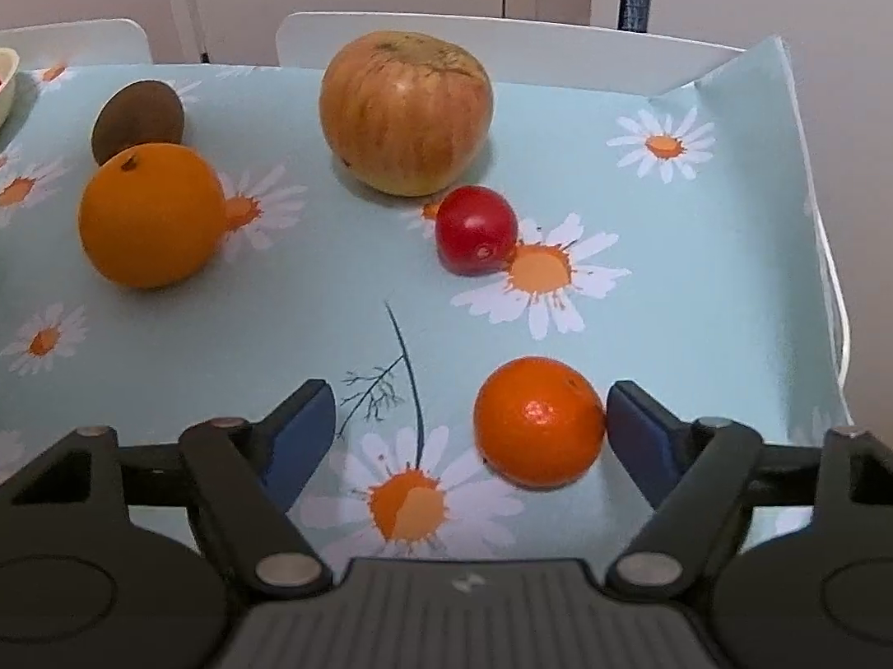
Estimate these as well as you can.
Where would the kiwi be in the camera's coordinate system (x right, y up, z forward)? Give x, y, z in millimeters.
(-158, 61, 261)

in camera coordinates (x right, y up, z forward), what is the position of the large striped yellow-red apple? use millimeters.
(-21, 49, 217)

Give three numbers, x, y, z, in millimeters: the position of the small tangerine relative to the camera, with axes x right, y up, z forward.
(17, -40, 136)

